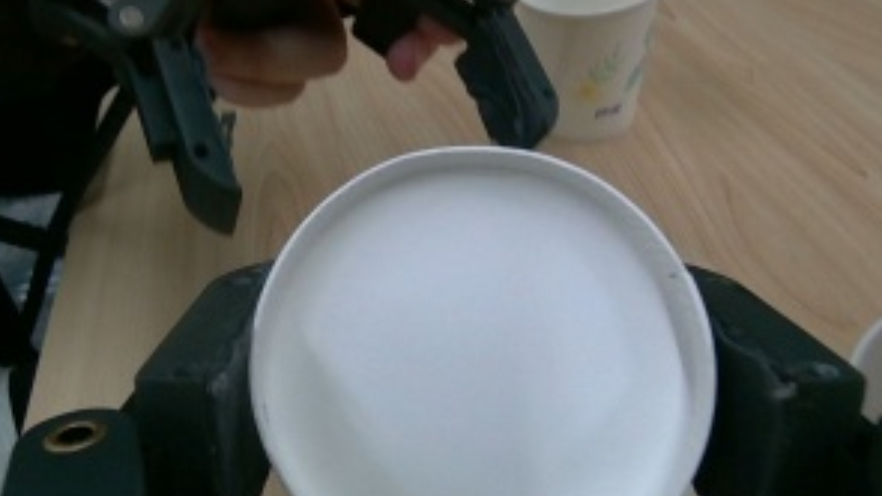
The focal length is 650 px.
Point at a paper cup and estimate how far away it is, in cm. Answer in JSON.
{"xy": [482, 357], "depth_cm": 7.8}
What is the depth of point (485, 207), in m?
0.081
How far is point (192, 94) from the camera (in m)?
0.142
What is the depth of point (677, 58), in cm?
39.7
